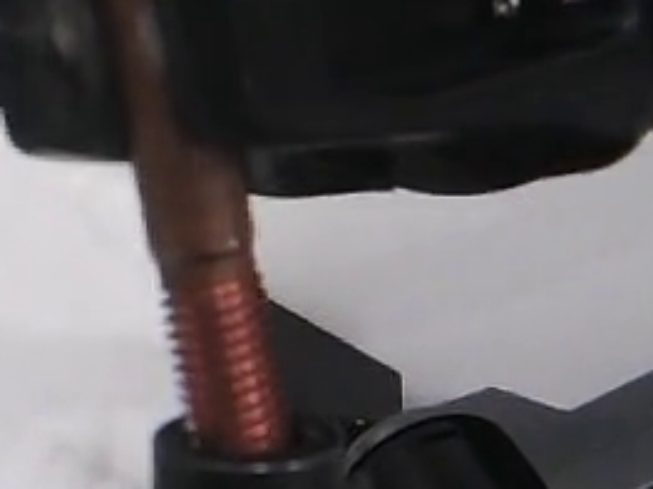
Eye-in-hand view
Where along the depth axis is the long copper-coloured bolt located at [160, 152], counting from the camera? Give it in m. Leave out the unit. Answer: 0.103
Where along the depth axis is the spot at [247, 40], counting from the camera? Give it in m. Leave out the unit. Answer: 0.104
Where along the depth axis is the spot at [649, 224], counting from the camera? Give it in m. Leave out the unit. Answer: 0.658
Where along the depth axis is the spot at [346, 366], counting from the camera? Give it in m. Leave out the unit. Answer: 0.690
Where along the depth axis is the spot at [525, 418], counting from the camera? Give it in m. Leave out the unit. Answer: 0.391
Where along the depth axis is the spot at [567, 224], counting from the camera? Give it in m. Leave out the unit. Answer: 0.665
